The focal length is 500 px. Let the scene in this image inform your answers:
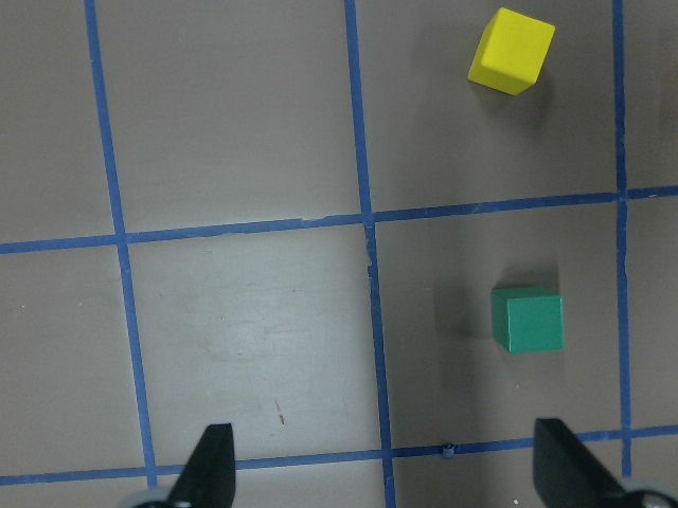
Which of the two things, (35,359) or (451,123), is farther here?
(35,359)

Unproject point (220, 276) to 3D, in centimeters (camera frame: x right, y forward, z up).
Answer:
(-12.2, 47.7, -2.3)

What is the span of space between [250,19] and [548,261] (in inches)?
13.90

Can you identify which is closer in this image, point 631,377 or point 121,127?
point 121,127

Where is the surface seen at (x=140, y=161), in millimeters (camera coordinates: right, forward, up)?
(-193, 461, 85)

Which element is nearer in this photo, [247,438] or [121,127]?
[121,127]

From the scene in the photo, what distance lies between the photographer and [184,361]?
490 mm

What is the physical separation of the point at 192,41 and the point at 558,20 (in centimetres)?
32.6

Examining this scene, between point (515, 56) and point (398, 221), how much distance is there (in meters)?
0.171

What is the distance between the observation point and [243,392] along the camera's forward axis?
0.494m

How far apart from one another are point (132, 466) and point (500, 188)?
0.461 metres

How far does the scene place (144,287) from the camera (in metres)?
0.479

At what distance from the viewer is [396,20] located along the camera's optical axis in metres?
0.439

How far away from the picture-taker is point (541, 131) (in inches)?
17.87

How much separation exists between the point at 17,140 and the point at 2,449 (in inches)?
12.37

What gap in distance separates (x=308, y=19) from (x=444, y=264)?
0.835 ft

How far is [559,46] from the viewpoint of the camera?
0.441 m

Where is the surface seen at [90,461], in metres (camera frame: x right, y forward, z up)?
(-0.265, 0.508, -0.216)

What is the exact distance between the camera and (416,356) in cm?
48.7

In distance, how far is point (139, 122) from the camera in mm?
455

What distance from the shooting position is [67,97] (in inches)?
17.75
